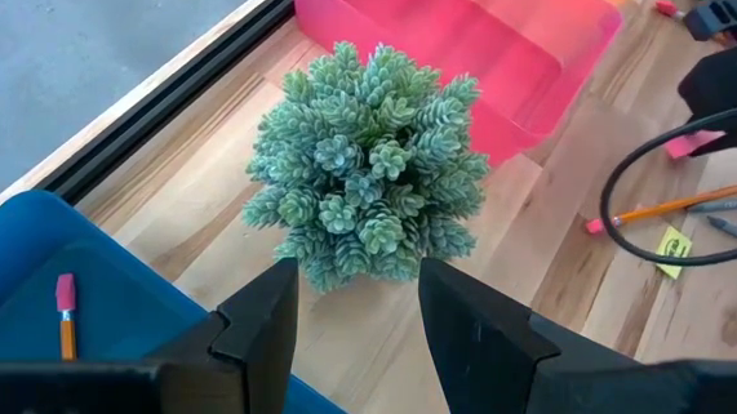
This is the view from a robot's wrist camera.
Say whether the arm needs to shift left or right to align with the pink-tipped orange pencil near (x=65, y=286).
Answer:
Left
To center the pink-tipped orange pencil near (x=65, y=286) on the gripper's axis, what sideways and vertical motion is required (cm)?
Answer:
Left 18.4cm, then down 8.8cm
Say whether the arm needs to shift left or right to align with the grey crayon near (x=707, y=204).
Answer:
Right
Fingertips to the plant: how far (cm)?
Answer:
10.3cm
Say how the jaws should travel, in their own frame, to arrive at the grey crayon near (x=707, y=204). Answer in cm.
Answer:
Right 34.4cm, then down 7.5cm, then forward 26.9cm
